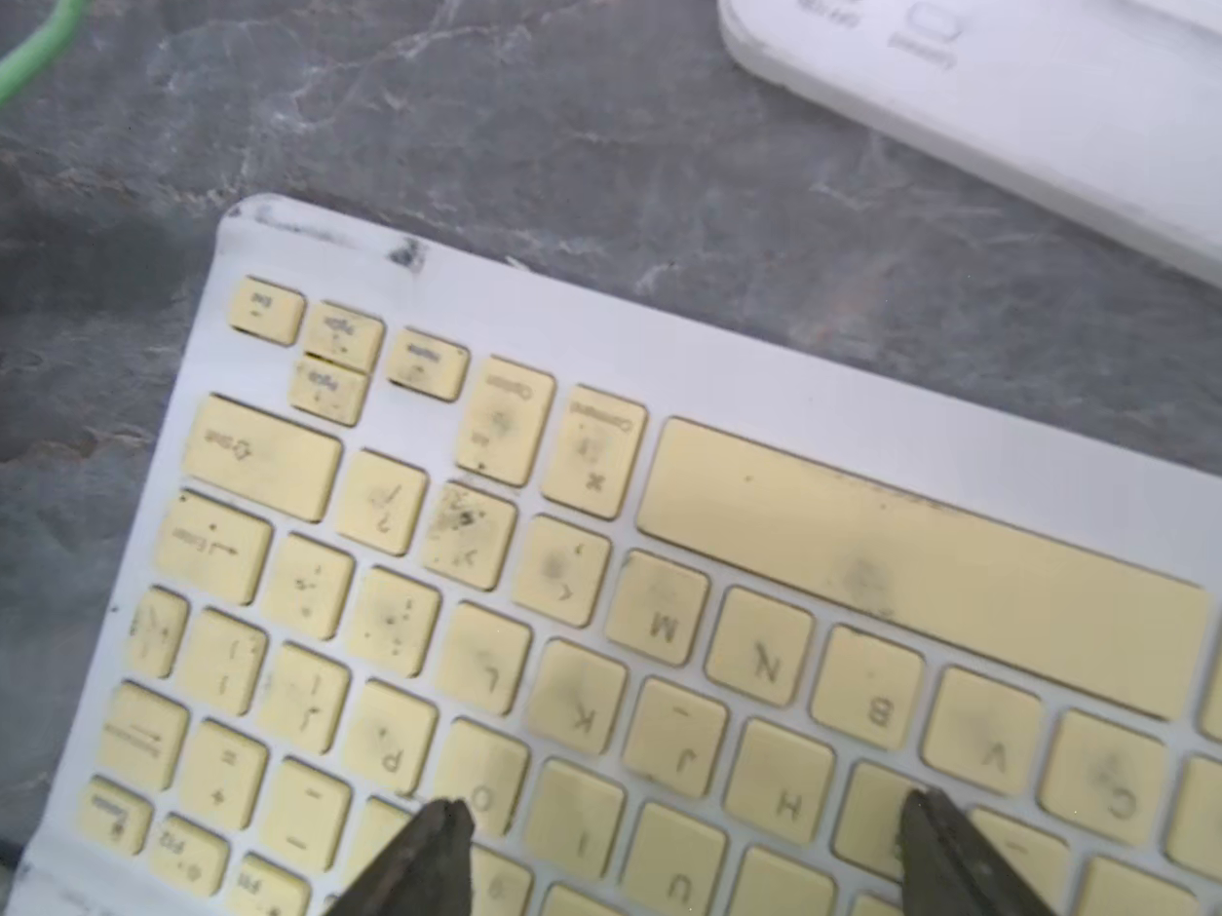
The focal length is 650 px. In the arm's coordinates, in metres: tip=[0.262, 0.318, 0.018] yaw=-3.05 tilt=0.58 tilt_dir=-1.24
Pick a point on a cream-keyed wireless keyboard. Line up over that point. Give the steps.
Cream-keyed wireless keyboard: at (886, 524)
Where the gripper would land: (700, 809)
Error right in the image: about 0.029 m
Error up in the image: about 0.042 m
Image right, in the arm's axes = (cos(yaw), sin(yaw)) = (cos(-3.05), sin(-3.05)) = (-0.996, -0.091)
Image up, in the arm's axes = (-sin(yaw), cos(yaw)) = (0.091, -0.996)
Move = error right * image right + error up * image up = 0.029 * (-0.996, -0.091) + 0.042 * (0.091, -0.996) = (-0.025, -0.044) m
Target = tip + move = (0.262, 0.318) + (-0.025, -0.044) = (0.237, 0.274) m
Distance to move = sqrt((-0.025)^2 + (-0.044)^2) = 0.051 m
Lined up to begin with (within 0.02 m)? 0.051 >= 0.02, so no
